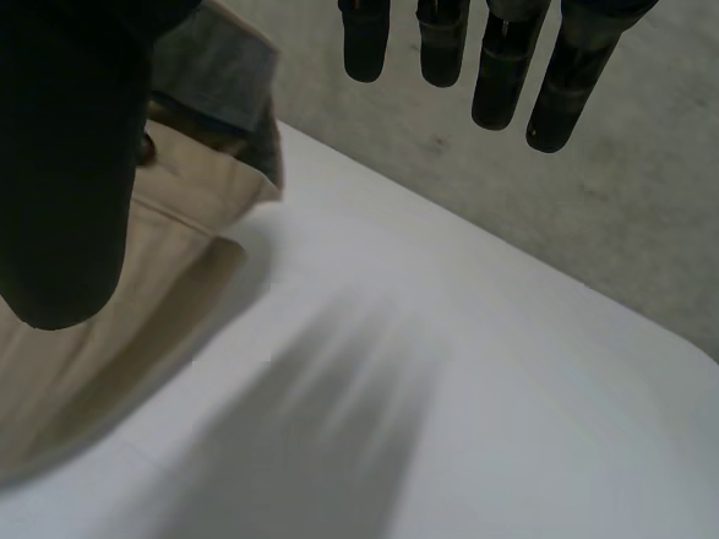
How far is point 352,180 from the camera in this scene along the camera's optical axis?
0.61m

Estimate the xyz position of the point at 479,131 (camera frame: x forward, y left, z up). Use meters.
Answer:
(0.629, -0.156, 0.180)

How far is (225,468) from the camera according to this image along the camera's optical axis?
214 millimetres

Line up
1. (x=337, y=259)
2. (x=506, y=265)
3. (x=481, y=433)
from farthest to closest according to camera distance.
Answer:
(x=506, y=265) > (x=337, y=259) > (x=481, y=433)

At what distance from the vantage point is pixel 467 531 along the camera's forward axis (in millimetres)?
241

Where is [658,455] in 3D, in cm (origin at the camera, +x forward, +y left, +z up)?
(37.4, -22.7, -14.1)

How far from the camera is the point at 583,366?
44.0 cm

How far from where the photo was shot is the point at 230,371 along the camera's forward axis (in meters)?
0.26

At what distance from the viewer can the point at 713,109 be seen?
536 millimetres

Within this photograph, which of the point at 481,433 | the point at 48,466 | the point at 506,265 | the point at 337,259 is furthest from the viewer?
the point at 506,265

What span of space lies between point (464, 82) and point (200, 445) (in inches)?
21.48

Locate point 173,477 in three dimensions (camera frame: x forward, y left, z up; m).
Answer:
(0.204, 0.079, -0.089)

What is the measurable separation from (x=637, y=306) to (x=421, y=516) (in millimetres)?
530

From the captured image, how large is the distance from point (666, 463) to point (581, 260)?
12.66 inches

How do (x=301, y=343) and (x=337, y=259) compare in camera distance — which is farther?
(x=337, y=259)

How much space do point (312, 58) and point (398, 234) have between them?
1.028ft

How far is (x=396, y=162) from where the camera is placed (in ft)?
2.24

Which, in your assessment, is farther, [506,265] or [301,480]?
[506,265]

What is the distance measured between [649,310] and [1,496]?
0.69m

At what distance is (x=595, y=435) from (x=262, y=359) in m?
0.25

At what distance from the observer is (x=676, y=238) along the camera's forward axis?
1.953 feet

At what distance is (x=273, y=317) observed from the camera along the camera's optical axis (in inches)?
12.32

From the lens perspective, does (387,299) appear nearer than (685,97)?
Yes
